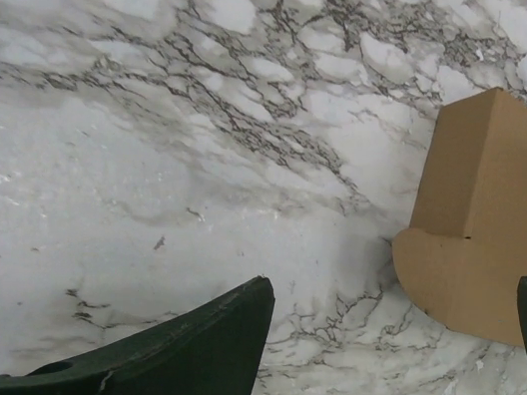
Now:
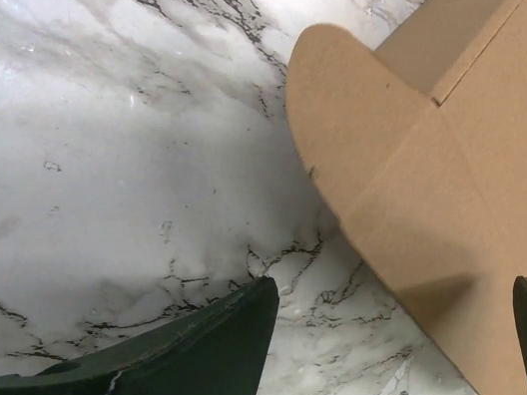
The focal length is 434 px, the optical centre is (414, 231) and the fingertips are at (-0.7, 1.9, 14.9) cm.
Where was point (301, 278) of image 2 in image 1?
[371, 316]
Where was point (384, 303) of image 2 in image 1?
[431, 336]
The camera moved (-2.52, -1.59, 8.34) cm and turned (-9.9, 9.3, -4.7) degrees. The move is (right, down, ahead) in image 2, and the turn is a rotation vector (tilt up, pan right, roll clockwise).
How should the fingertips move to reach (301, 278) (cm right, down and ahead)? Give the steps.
In image 1: (371, 316)
Lens distortion: small
With the camera's turn undone = (371, 316) rotated by (9.9, -9.3, 4.7) degrees = (296, 235)
Parallax in y = 235 - 278 = -43 px
Pixels from centre = 235 - 231 = 4 px
Depth = (focal length * move down - pixels from centre * move ahead) / parallax = (434 * (-1.59) - 4 * 8.34) / (-43) = (-690.06 - 33.36) / (-43) = -723.42 / (-43) = 16.8 cm
Right of the camera = (x - centre x) * depth / focal length = (301 - 414) * 16.8 / 434 = -4.4 cm
Down from the camera = (y - centre y) * depth / focal length = (278 - 231) * 16.8 / 434 = 1.8 cm
From the fingertips = (right, down, depth) - fingertips = (-4.4, 1.8, 16.8) - (-0.7, 1.9, 14.9) = (-3.7, -0.1, 1.9) cm
If I closed now, would that point be between the fingertips? maybe
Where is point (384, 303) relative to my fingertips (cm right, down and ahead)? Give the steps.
In image 1: (431, 336)
Lens distortion: small
With the camera's turn undone = (431, 336) rotated by (9.9, -9.3, 4.7) degrees = (355, 258)
Parallax in y = 258 - 303 = -45 px
Pixels from centre = 258 - 231 = 27 px
Depth = (focal length * move down - pixels from centre * move ahead) / parallax = (434 * (-1.59) - 27 * 8.34) / (-45) = (-690.06 - 225.18) / (-45) = -915.24 / (-45) = 20.3 cm
Right of the camera = (x - centre x) * depth / focal length = (384 - 414) * 20.3 / 434 = -1.4 cm
Down from the camera = (y - centre y) * depth / focal length = (303 - 231) * 20.3 / 434 = 3.4 cm
From the fingertips = (right, down, depth) - fingertips = (-1.4, 3.4, 20.3) - (-0.7, 1.9, 14.9) = (-0.7, 1.5, 5.4) cm
If I closed now, would that point be between the fingertips? no
